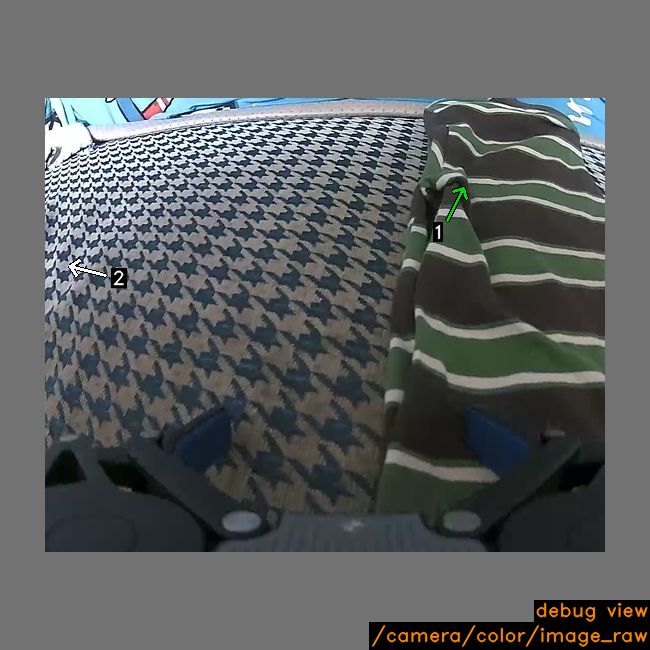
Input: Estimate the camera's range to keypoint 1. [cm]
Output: 22.3
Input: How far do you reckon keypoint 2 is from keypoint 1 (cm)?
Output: 31.2
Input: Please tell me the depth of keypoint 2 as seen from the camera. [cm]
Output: 25.9
